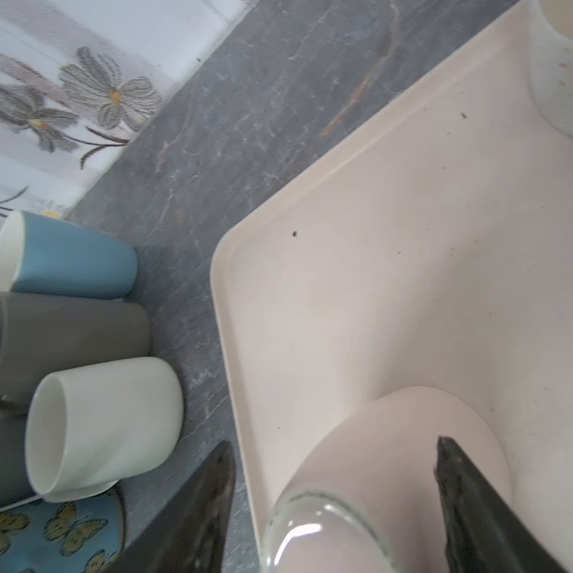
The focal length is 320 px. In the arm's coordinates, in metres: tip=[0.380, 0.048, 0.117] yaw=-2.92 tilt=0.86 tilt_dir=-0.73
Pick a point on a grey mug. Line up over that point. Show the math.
Grey mug: at (58, 342)
Going straight down, the gripper lands at: (436, 404)
Offset right in the picture ~ -0.289 m
Offset up in the picture ~ 0.033 m
Picture right, in the arm's axes = (cos(yaw), sin(yaw)) = (cos(-2.92), sin(-2.92)) = (-0.976, -0.220)
Picture up, in the arm's axes = (-sin(yaw), cos(yaw)) = (0.220, -0.976)
Move = offset right * picture right + offset up * picture up = -0.289 * (-0.976, -0.220) + 0.033 * (0.220, -0.976) = (0.289, 0.031) m
Target = tip + move = (0.380, 0.048) + (0.289, 0.031) = (0.669, 0.079) m
Length of the move = sqrt(0.289**2 + 0.031**2) = 0.291 m
Lined up before the move (within 0.02 m)? 0.291 >= 0.02, so no
